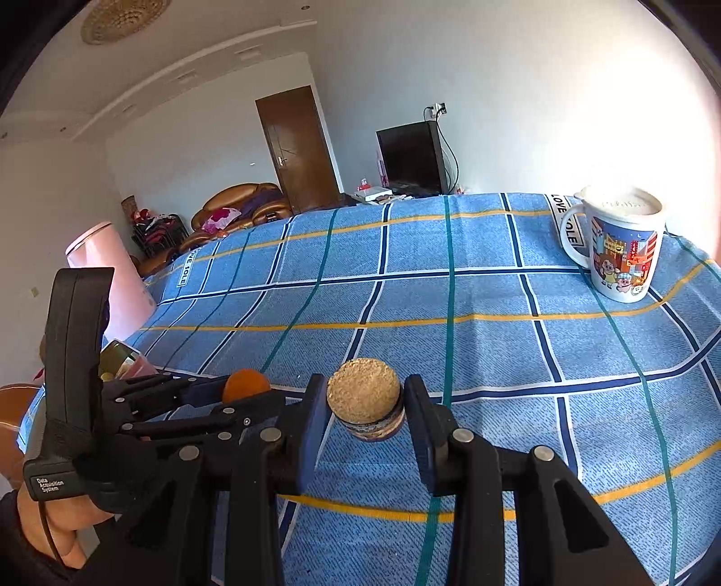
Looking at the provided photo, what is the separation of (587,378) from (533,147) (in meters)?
1.17

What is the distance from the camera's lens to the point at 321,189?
4.17 m

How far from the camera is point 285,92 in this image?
124.08 inches

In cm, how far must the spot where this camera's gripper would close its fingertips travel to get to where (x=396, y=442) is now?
4.9

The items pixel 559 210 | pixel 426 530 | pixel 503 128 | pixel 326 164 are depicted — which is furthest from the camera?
pixel 326 164

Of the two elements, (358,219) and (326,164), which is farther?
(326,164)

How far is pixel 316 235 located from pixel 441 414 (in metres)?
0.33

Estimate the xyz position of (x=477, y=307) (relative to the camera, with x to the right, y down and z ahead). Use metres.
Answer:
(0.100, -0.003, 0.228)

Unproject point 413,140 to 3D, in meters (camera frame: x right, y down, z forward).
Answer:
(0.298, -1.017, 1.412)

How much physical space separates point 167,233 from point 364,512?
4.22 metres

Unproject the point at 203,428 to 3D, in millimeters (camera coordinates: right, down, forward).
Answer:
(-80, 59, 113)

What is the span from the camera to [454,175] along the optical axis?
1457 mm

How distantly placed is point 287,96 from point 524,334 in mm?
4668

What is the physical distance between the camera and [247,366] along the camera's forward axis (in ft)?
0.78

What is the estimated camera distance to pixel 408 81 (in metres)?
1.38

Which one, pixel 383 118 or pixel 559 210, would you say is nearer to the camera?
pixel 559 210

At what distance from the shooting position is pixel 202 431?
11.2 cm

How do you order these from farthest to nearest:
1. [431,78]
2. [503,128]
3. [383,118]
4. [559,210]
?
[383,118] > [431,78] > [503,128] > [559,210]

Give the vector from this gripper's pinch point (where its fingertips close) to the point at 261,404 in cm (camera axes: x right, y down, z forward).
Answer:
(-6.1, 1.8, 2.0)

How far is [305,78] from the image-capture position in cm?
311.4

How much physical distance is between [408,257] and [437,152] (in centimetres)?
129.9

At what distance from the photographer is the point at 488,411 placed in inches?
5.68

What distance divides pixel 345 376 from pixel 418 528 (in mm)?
87

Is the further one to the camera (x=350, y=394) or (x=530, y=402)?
(x=530, y=402)

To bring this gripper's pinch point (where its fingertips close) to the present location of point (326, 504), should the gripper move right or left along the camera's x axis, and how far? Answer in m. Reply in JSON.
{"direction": "left", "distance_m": 0.022}

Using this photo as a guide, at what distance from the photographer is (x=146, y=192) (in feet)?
9.95

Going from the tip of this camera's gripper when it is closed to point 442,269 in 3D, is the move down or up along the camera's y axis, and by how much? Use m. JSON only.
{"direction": "up", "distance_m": 0.081}
